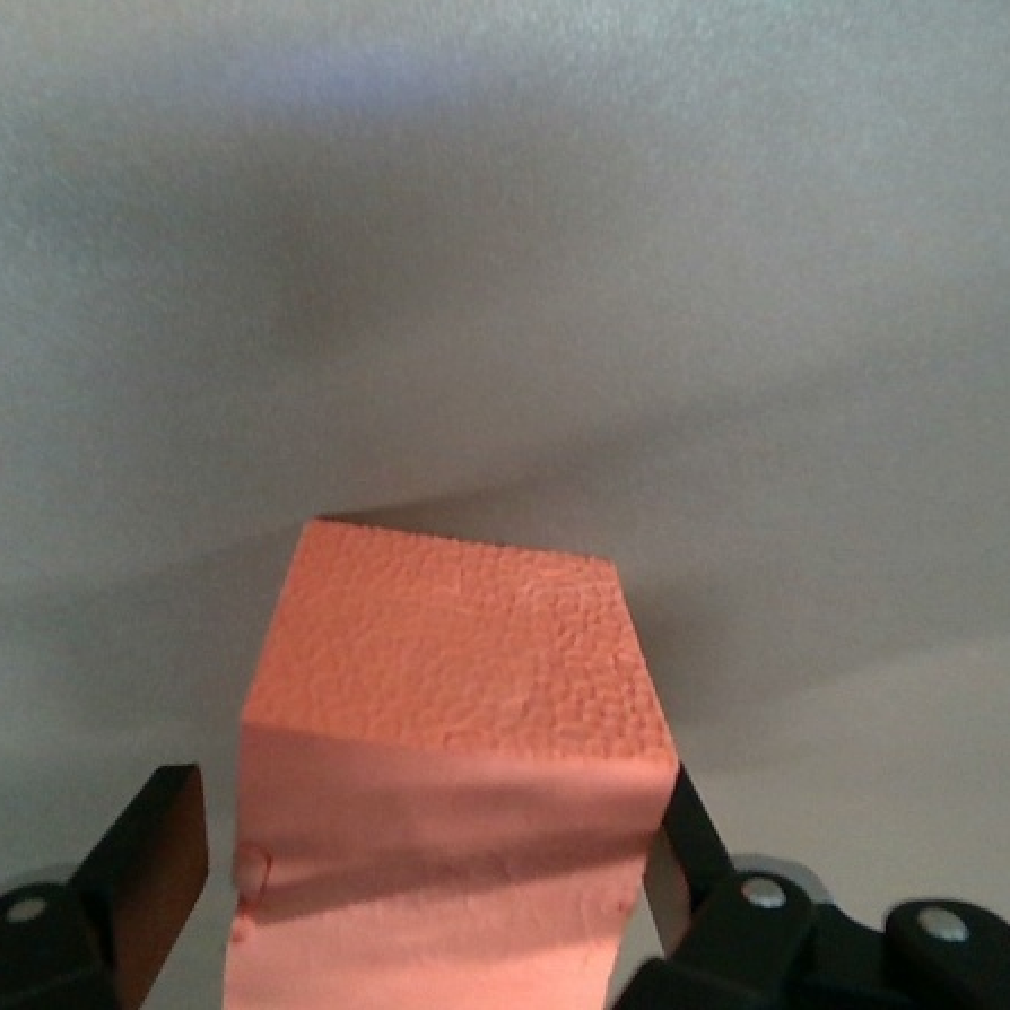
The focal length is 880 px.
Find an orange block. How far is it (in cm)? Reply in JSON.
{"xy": [457, 751], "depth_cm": 11.7}
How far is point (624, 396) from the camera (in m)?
0.158
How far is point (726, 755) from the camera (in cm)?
19.1
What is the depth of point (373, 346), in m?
0.154
